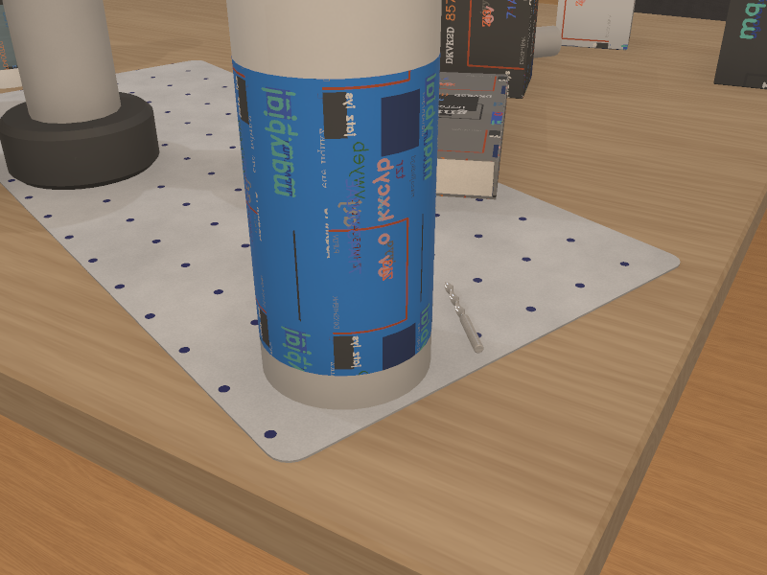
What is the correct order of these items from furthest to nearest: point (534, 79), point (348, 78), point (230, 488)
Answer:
point (534, 79) > point (230, 488) > point (348, 78)

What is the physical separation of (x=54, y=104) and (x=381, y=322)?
0.936 feet

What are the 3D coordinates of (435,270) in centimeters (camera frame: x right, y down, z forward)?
(2.5, -0.8, 37.2)

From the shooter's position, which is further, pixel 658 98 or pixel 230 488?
pixel 658 98

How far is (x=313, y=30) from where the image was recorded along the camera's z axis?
21.7 cm

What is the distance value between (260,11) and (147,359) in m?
0.152

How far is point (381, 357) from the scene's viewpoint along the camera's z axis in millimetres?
275

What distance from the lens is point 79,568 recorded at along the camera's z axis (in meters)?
1.267

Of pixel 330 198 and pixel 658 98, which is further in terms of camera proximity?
pixel 658 98

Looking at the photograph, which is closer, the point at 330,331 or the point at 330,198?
the point at 330,198

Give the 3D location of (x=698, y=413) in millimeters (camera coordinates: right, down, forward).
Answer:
(638, 255, 1598)

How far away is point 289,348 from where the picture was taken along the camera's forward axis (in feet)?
0.904

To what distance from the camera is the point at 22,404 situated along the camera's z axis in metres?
0.310

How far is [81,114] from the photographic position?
1.491 feet

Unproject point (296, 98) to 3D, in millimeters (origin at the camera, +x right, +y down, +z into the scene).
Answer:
(-25, -55, 227)

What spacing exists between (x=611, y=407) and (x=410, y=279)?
0.288ft

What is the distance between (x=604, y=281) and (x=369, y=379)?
14.1 cm

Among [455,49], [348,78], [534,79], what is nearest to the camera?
[348,78]

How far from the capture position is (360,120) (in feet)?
0.755

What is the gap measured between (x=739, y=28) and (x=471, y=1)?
0.218 m

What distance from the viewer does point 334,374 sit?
0.274 metres

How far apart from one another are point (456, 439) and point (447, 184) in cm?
20.8

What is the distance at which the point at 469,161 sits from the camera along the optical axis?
43.7 centimetres
